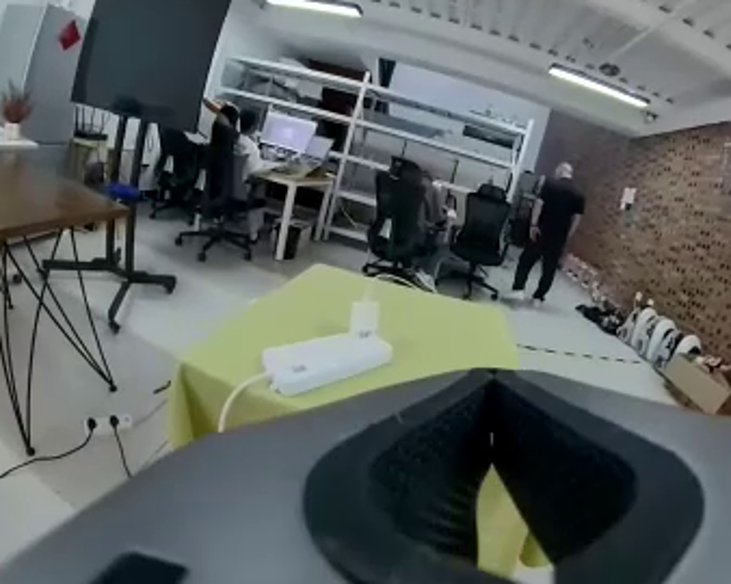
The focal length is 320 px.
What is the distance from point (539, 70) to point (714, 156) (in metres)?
2.252

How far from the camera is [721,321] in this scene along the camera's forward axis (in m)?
1.627

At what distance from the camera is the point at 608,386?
1886 millimetres

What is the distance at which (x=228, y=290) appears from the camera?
232.7cm

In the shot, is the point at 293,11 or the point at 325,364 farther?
the point at 293,11

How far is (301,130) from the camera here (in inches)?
125.35

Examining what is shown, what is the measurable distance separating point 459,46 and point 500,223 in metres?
2.229

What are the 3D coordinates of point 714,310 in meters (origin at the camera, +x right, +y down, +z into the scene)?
(2.746, 0.335, 1.706)

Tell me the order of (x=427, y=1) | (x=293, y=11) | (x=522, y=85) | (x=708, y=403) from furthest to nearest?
1. (x=293, y=11)
2. (x=522, y=85)
3. (x=427, y=1)
4. (x=708, y=403)

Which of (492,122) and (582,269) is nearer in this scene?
(492,122)

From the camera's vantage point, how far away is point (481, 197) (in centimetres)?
309.4

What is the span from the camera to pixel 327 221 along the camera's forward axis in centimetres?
377.4

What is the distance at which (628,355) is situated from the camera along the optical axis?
228.9 cm

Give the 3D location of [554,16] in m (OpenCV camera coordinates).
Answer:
(1.559, -2.525, 1.949)

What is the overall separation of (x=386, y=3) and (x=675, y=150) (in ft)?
12.659

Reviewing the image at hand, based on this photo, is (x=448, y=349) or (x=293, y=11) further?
(x=293, y=11)

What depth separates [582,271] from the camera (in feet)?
13.586

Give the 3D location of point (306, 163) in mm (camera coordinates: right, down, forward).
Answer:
(-593, -1153, 2982)

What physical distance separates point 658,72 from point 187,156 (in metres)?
4.857

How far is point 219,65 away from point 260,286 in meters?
2.962

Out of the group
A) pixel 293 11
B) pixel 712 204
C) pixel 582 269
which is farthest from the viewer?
pixel 582 269

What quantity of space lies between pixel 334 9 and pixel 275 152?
156.3cm

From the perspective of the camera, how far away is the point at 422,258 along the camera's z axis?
9.914 feet
